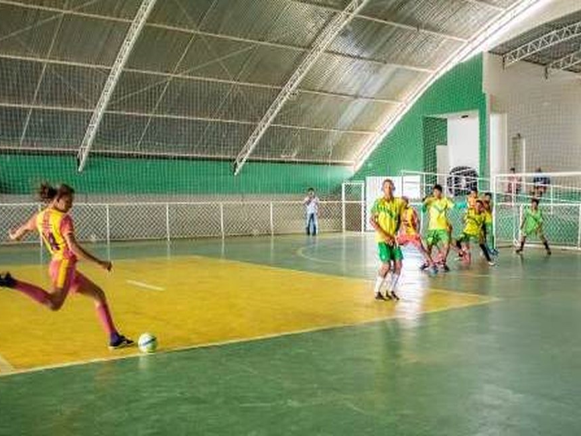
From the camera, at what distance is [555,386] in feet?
19.6

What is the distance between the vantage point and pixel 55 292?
7.56 metres

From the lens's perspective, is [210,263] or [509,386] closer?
[509,386]

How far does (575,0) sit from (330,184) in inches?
608

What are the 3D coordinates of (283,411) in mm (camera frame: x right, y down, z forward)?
(-53, 1544, 5363)

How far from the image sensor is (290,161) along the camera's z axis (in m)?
35.0

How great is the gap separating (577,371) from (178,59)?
23.1 meters

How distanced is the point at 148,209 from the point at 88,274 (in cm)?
1429

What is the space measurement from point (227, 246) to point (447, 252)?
11.4m

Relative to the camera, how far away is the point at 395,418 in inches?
202

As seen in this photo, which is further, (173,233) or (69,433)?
(173,233)

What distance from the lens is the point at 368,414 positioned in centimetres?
525

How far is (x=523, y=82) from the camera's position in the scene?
32583 millimetres

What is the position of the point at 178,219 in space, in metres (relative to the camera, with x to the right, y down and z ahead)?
(-5.20, 0.05, 31.37)

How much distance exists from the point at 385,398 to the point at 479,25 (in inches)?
1135

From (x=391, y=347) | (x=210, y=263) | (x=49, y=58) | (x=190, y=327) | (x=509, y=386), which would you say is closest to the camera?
(x=509, y=386)

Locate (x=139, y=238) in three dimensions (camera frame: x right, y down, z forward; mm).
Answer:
(-6767, 914, 30213)

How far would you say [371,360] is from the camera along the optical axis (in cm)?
704

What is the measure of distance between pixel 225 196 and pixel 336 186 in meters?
7.34

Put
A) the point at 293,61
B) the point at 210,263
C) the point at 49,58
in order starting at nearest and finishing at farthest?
the point at 210,263 < the point at 49,58 < the point at 293,61

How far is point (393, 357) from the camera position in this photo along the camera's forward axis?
7.15 metres

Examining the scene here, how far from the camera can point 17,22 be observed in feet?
77.0
